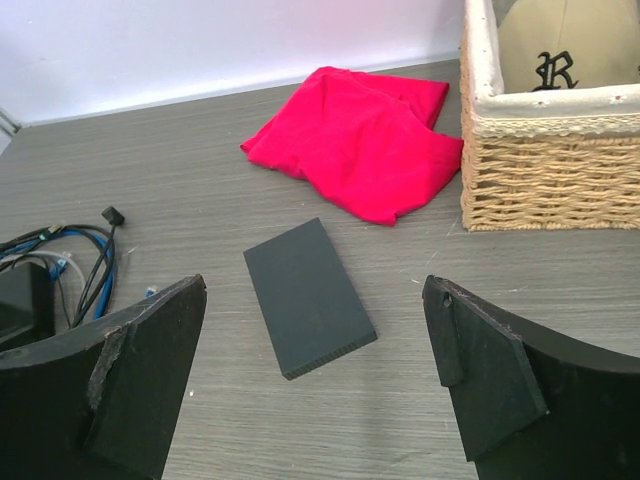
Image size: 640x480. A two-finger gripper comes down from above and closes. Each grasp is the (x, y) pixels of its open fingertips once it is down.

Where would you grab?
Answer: [[105, 229], [130, 212]]

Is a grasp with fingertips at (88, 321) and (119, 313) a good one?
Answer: No

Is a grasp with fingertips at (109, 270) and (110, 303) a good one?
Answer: No

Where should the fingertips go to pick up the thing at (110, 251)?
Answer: [[97, 278], [126, 270]]

